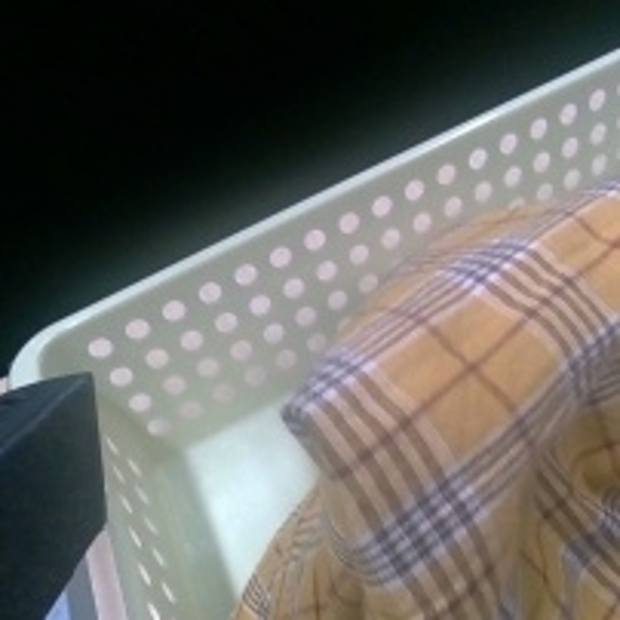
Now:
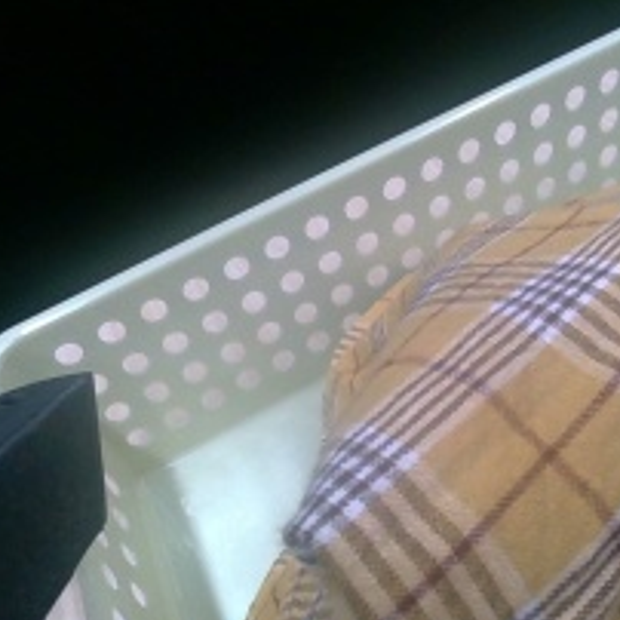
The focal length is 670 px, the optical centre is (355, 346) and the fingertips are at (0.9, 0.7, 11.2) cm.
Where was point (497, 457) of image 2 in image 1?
[432, 367]
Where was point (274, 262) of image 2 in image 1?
[278, 270]
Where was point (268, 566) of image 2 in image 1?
[272, 537]
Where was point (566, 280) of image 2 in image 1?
[493, 254]
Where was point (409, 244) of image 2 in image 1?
[395, 255]
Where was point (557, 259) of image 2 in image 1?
[490, 241]
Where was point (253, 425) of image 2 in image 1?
[259, 417]
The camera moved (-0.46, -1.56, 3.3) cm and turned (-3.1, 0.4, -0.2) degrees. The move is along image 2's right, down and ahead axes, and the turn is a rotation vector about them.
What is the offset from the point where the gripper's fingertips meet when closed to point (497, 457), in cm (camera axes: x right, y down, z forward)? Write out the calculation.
Match in image 1: (432, 367)
Lens distortion: small
Corrected for the turn = (432, 367) rotated by (3.1, -0.4, 0.2) degrees = (427, 331)
Parallax in y = 331 - 457 = -126 px
Pixels from centre = 331 - 346 = -15 px
Depth = (focal length * move down - pixels from centre * move ahead) / parallax = (670 * (-1.56) - (-15) * 3.3) / (-126) = (-1045.2 - (-49.5)) / (-126) = -995.7 / (-126) = 7.9 cm
Right of the camera = (x - centre x) * depth / focal length = (497 - 355) * 7.9 / 670 = 1.7 cm
Down from the camera = (y - centre y) * depth / focal length = (457 - 346) * 7.9 / 670 = 1.3 cm
Offset = (right, down, depth) - fingertips = (1.7, 1.3, 7.9) - (0.9, 0.7, 11.2) = (0.8, 0.6, -3.3) cm
Would the fingertips close on that exact spot? maybe
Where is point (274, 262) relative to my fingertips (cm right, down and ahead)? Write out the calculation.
Match in image 1: (278, 270)
Lens distortion: small
Corrected for the turn = (278, 270) rotated by (3.1, -0.4, 0.2) degrees = (273, 233)
Parallax in y = 233 - 262 = -29 px
Pixels from centre = 233 - 346 = -113 px
Depth = (focal length * move down - pixels from centre * move ahead) / parallax = (670 * (-1.56) - (-113) * 3.3) / (-29) = (-1045.2 - (-372.9)) / (-29) = -672.3 / (-29) = 23.2 cm
Right of the camera = (x - centre x) * depth / focal length = (274 - 355) * 23.2 / 670 = -2.8 cm
Down from the camera = (y - centre y) * depth / focal length = (262 - 346) * 23.2 / 670 = -2.9 cm
Offset = (right, down, depth) - fingertips = (-2.8, -2.9, 23.2) - (0.9, 0.7, 11.2) = (-3.7, -3.6, 12.0) cm
Would the fingertips close on that exact spot? no
